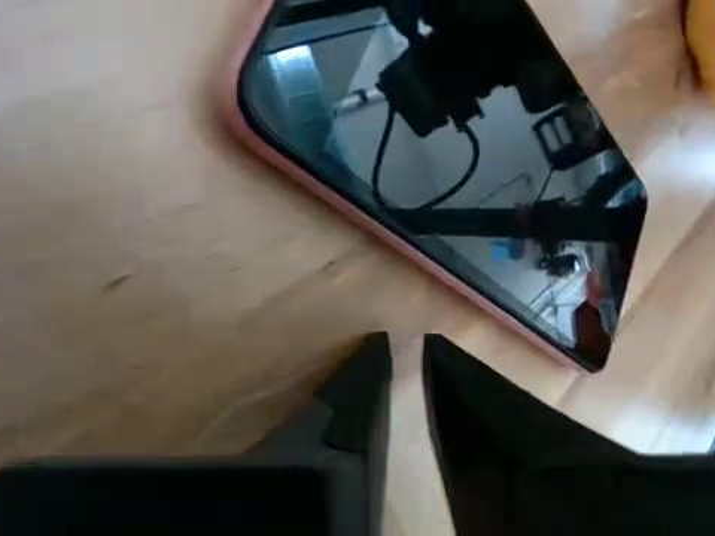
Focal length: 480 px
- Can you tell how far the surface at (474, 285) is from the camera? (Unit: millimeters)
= 115
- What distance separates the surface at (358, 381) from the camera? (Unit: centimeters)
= 7.9
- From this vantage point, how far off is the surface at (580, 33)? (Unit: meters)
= 0.152
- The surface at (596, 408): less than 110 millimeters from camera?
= No
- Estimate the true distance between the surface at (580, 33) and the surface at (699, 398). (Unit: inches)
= 7.8
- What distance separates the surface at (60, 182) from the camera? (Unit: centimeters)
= 6.8
